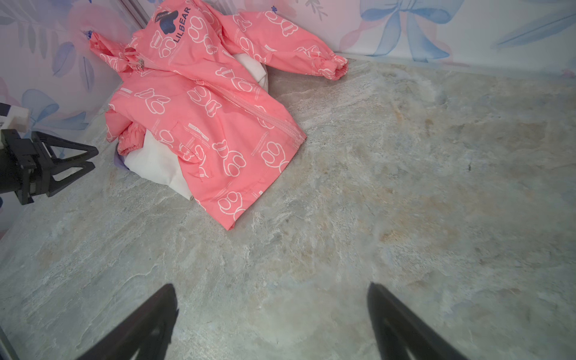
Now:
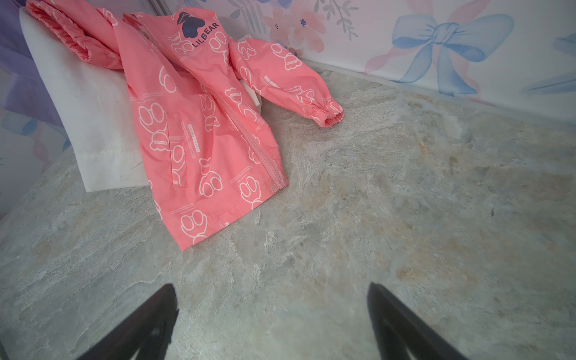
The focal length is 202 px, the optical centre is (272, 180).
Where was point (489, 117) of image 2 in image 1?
[462, 77]
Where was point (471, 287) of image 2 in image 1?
[452, 240]
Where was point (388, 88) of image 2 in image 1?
[363, 62]
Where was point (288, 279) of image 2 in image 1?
[276, 255]
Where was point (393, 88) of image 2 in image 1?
[367, 62]
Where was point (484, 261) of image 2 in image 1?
[463, 214]
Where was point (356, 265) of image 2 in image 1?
[341, 234]
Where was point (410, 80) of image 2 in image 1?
[384, 52]
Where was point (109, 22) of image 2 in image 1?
moved
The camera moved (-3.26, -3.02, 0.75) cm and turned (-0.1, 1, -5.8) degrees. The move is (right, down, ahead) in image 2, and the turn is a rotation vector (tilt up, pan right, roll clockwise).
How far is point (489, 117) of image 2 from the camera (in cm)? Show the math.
Same point in image 1: (462, 77)
Lens distortion: small, but non-square pixels can throw off triangulation
Estimated depth ≈ 31.9 cm
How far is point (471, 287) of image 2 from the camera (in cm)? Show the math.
Same point in image 1: (452, 240)
Lens distortion: small, but non-square pixels can throw off triangulation
Estimated depth ≈ 24.5 cm
